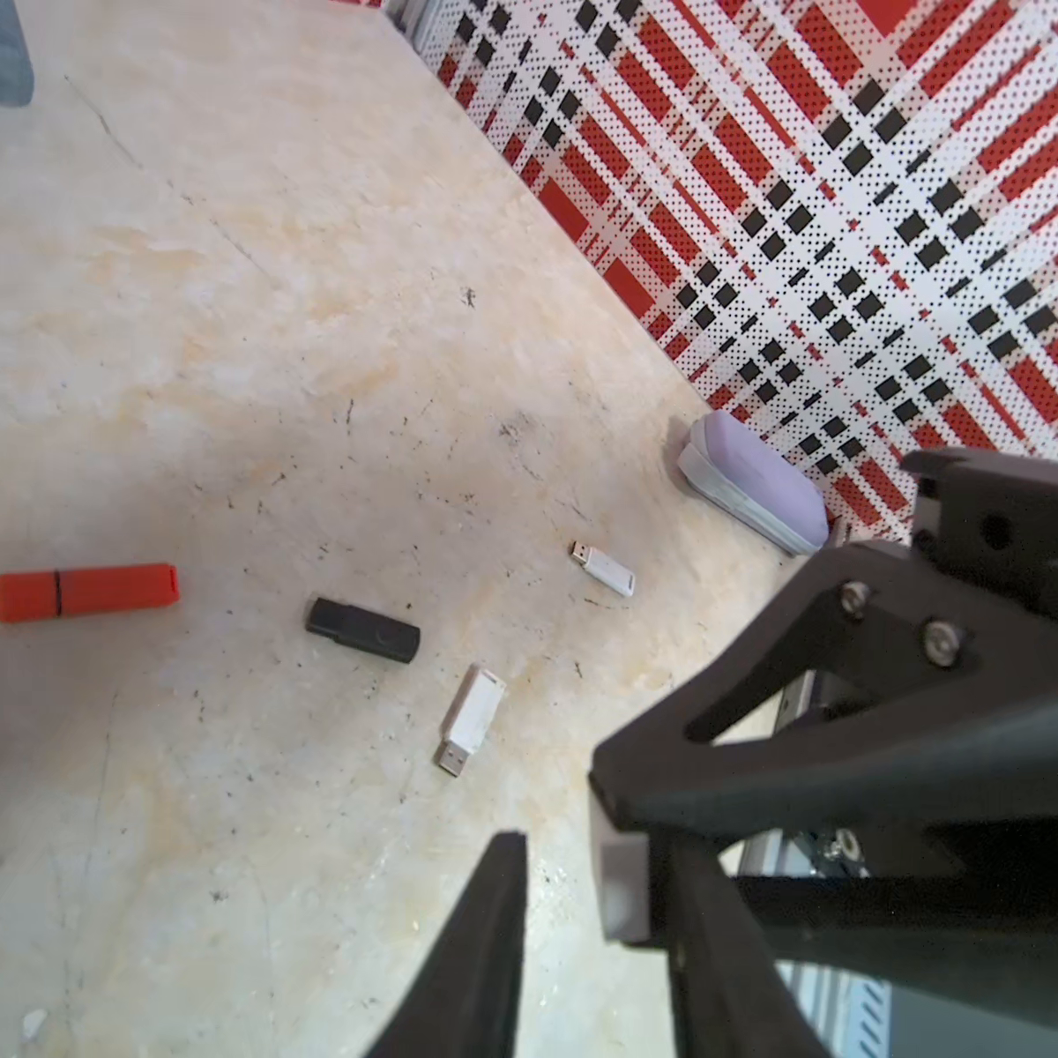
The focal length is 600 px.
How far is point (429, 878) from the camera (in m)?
0.271
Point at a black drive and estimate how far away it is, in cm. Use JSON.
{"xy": [361, 630], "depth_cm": 29.5}
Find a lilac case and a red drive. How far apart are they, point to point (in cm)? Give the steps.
Lilac case: pixel (755, 482), depth: about 54.8 cm
Red drive: pixel (89, 589), depth: about 23.6 cm
Difference in the image plane: about 35.5 cm
Depth difference = 54.8 - 23.6 = 31.2 cm
Distance = sqrt(difference in the image plane^2 + depth difference^2) = sqrt(35.5^2 + 31.2^2) = 47.3 cm
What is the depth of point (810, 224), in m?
0.605
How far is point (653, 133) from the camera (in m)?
0.629
